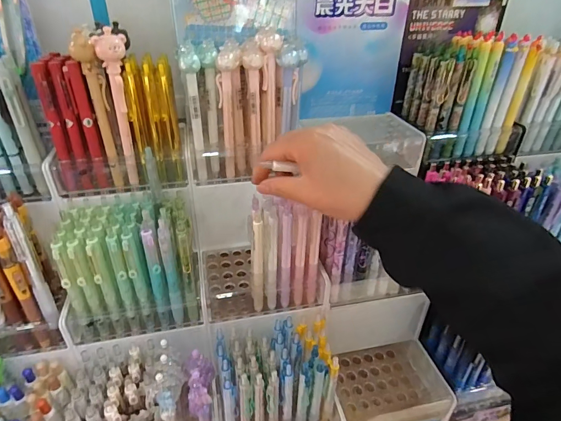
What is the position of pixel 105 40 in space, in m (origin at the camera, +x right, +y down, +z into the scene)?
(-0.155, -0.150, 0.306)

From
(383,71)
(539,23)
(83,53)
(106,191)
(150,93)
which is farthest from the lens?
(539,23)

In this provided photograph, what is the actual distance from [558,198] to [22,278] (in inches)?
23.09

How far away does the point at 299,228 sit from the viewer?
375 mm

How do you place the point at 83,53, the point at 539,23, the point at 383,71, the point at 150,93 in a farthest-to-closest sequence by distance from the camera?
1. the point at 539,23
2. the point at 383,71
3. the point at 150,93
4. the point at 83,53

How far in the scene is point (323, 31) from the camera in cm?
42.2

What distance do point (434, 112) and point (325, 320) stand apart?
278mm

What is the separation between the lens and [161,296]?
1.242 feet

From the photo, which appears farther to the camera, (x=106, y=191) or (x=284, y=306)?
(x=284, y=306)

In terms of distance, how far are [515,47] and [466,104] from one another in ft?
0.242

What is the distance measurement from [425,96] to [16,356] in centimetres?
53.5

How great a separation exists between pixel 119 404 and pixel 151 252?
15.0 cm

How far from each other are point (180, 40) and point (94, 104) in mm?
125

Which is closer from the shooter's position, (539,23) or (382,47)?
(382,47)

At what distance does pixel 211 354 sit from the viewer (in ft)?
1.278

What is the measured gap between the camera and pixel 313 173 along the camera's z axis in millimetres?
281

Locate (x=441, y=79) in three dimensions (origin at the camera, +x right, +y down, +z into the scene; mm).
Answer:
(181, -148, 408)

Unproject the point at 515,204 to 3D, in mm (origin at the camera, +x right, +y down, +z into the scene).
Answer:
(267, -7, 419)

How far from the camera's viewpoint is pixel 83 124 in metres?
0.344

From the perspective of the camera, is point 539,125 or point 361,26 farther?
point 539,125

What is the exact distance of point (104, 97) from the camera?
33.9 centimetres

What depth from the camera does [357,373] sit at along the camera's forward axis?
458 mm

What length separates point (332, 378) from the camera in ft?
1.244
